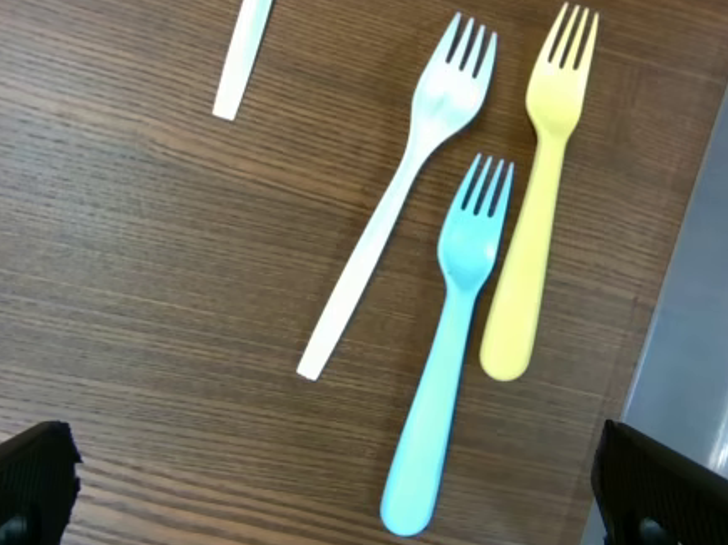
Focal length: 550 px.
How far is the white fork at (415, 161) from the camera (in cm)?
23.4
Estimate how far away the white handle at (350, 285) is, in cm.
22.9
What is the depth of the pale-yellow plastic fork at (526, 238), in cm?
24.1
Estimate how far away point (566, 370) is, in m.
0.237
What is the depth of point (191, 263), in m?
0.219
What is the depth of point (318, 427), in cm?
22.4
